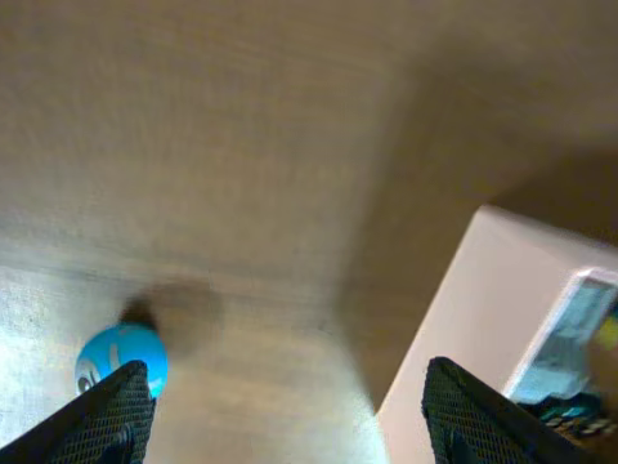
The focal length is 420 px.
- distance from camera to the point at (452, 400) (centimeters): 8.1
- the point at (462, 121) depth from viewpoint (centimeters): 26.9
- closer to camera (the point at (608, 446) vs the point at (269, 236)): point at (269, 236)
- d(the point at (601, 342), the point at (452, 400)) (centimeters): 30.5
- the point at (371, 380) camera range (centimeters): 32.5
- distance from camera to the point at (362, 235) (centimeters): 28.9
